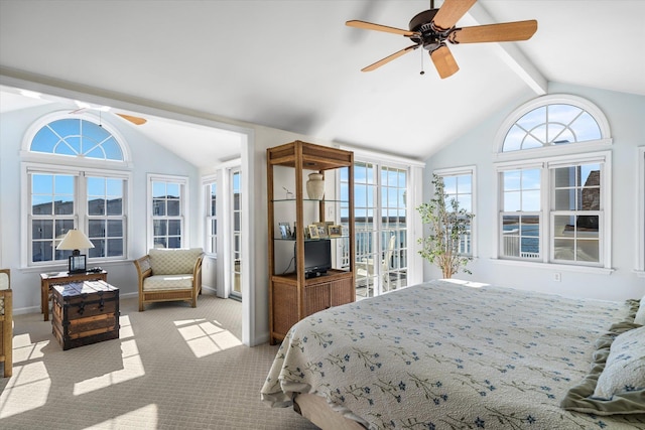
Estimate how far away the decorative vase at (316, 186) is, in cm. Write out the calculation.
Edges: (315, 172), (315, 200)
Real size ≈ 31.3 cm
Apparent size = 200 − 172 = 28 px
Focal length ≈ 340 px
Distance = focal length × real size / apparent size = 340 × 31.3 / 28 = 380.1 cm
